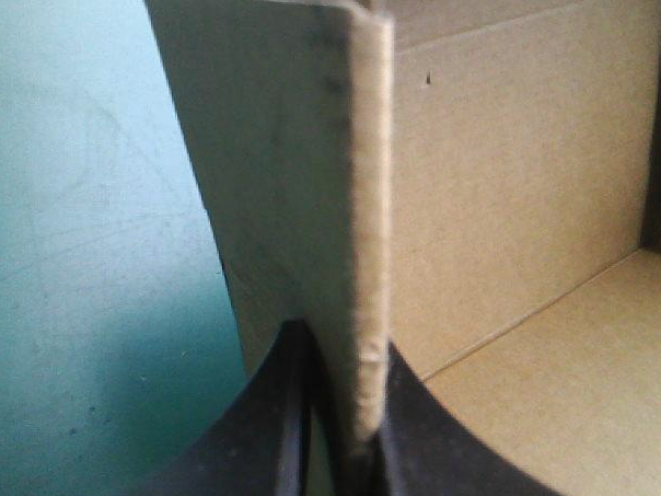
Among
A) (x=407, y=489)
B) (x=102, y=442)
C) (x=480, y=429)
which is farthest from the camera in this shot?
(x=102, y=442)

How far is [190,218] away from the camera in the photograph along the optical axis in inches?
14.35

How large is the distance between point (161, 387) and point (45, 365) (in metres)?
0.06

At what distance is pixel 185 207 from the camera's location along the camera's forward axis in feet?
1.20

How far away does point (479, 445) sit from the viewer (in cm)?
7.4

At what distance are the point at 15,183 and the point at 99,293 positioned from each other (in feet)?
0.27

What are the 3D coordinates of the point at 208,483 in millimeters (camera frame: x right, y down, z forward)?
(-14, 27, 63)

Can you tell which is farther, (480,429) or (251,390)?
(480,429)

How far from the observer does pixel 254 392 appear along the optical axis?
0.09 m

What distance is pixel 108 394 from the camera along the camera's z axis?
0.31 meters

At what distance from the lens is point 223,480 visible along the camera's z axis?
6.4 cm

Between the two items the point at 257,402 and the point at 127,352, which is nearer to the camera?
the point at 257,402

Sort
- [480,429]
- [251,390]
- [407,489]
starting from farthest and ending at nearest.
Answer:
[480,429] → [251,390] → [407,489]

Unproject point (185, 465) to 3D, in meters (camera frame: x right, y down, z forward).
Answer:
(-0.018, 0.026, 0.068)

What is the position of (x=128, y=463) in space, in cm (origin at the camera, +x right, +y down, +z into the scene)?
(-11.0, 11.8, 30.7)

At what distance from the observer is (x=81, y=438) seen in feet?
0.99

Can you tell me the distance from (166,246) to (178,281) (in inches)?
0.96

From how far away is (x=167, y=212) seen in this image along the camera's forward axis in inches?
14.14

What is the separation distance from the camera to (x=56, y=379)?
0.30 meters

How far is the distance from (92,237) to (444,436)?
1.007 ft

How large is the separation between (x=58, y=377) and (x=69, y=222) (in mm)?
90

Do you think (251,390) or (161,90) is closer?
(251,390)
